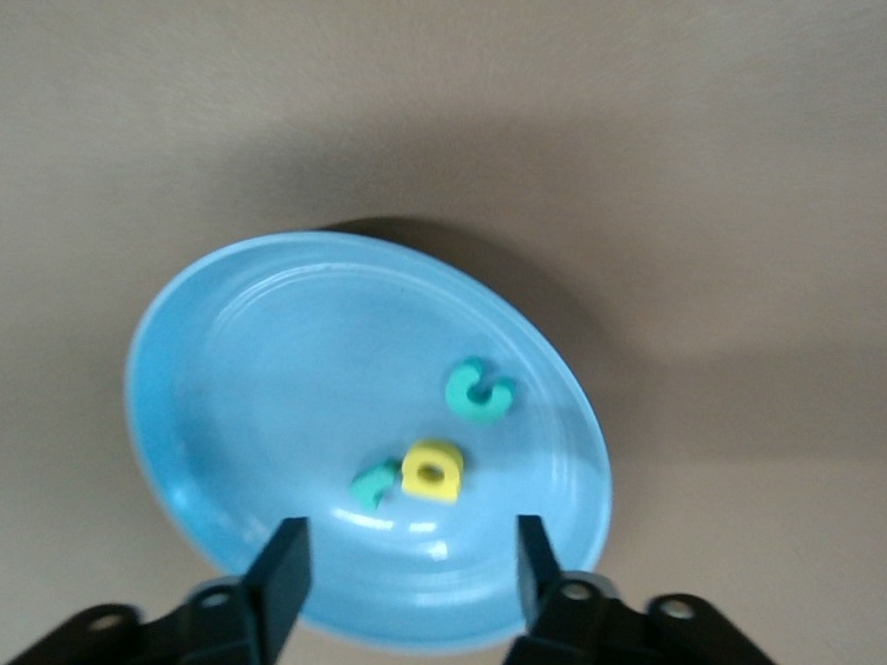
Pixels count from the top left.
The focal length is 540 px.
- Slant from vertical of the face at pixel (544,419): 75 degrees
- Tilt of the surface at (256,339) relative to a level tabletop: 7 degrees
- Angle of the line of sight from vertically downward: 28 degrees
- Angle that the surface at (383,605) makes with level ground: 29 degrees
